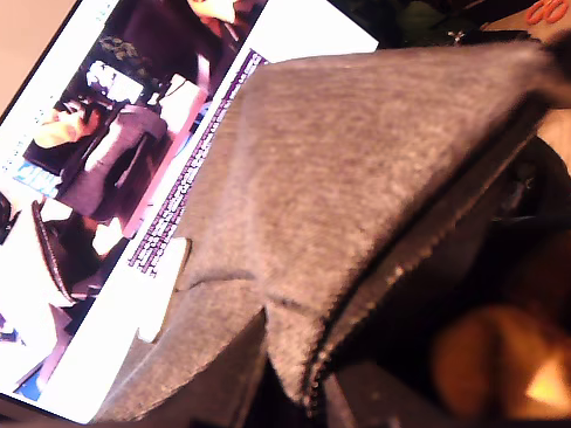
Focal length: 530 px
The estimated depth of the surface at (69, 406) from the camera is 52.6 cm.
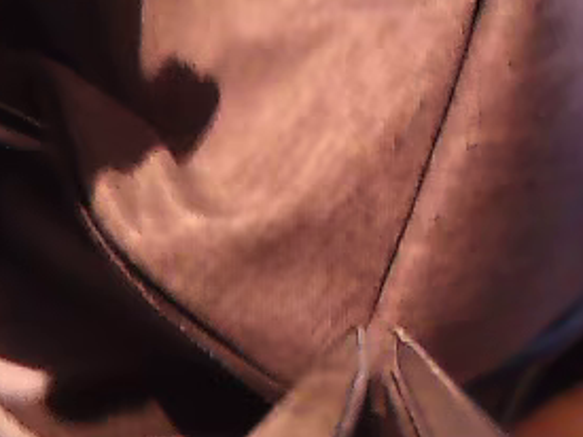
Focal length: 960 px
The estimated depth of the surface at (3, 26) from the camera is 26.3 cm.
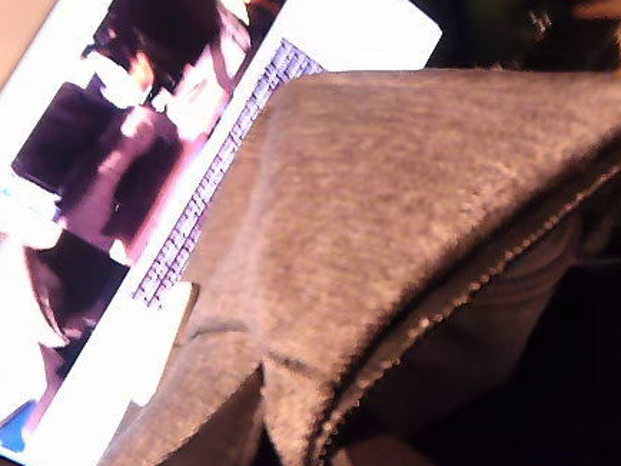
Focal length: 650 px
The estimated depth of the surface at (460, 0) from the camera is 70.1 cm.
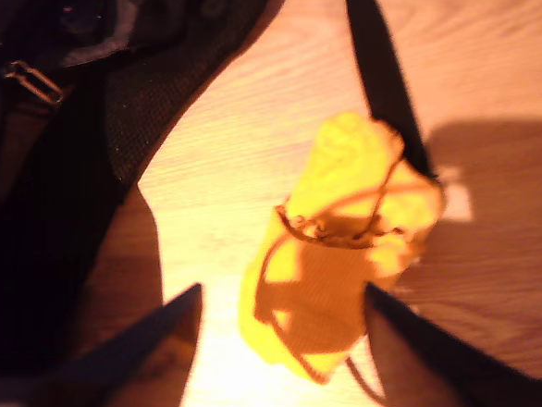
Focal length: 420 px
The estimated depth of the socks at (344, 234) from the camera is 23.2 cm.
